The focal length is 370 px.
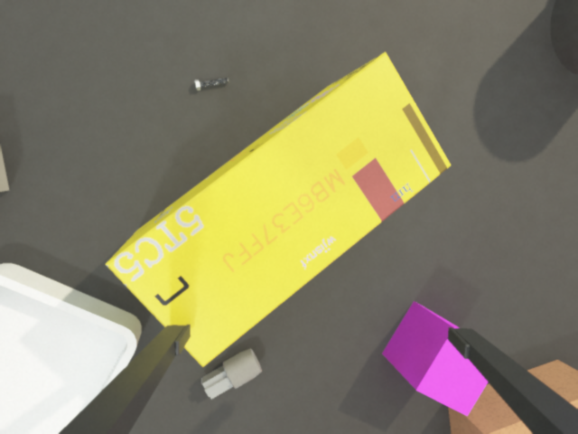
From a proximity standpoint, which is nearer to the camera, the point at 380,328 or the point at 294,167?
the point at 294,167

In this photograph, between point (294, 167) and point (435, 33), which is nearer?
point (294, 167)

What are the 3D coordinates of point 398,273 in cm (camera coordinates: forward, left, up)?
(24.6, -7.3, -3.8)

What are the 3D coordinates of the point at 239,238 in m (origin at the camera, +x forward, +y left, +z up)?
(0.145, 0.019, -0.008)

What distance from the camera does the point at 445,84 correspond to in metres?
0.234

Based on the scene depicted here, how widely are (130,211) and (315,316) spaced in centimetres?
12.8

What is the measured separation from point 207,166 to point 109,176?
0.168 ft

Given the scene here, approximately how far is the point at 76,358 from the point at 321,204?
16.3cm

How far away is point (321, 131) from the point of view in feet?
0.480

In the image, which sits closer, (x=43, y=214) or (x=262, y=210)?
(x=262, y=210)

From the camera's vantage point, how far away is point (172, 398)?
223mm

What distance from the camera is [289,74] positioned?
21.1 centimetres

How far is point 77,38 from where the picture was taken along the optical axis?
0.185m

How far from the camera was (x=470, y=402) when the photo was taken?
0.222 m

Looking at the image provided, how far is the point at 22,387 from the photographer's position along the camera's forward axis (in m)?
0.200

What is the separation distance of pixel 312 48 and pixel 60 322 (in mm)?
206

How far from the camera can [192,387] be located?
225 millimetres
